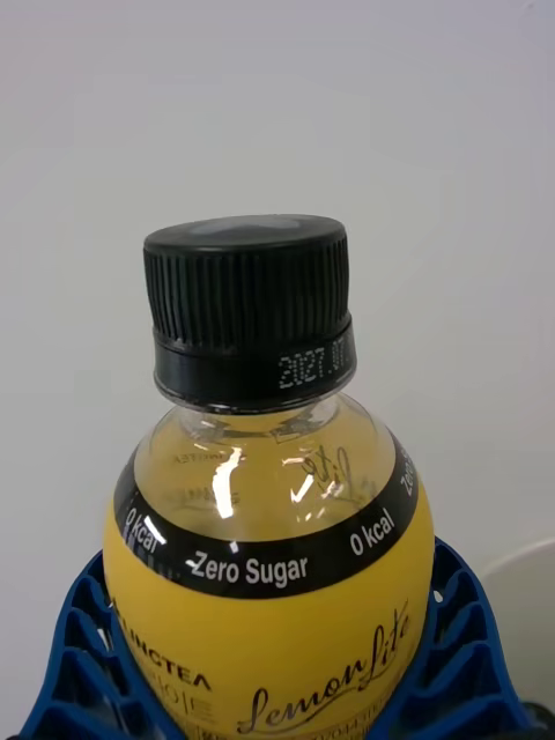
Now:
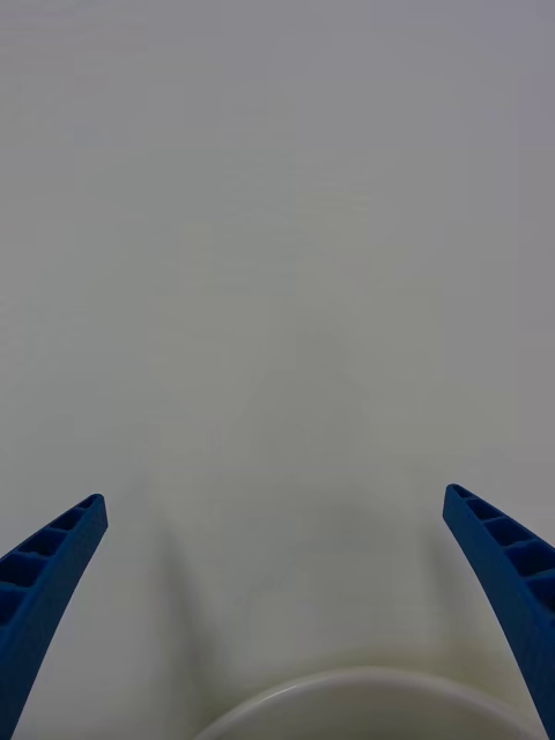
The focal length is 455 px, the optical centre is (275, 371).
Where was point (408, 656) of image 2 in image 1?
out of view
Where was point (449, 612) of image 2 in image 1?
out of view
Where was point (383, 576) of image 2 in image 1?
out of view
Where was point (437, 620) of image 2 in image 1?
out of view
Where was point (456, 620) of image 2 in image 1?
out of view
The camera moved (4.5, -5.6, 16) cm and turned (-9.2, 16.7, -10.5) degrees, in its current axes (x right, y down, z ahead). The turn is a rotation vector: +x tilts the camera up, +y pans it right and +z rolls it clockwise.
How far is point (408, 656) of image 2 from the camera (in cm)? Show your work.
Same point in image 1: out of view, so can't triangulate
Depth by eye ≈ 20.6 cm
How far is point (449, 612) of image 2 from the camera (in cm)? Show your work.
Same point in image 1: out of view, so can't triangulate
Depth by eye ≈ 21.0 cm
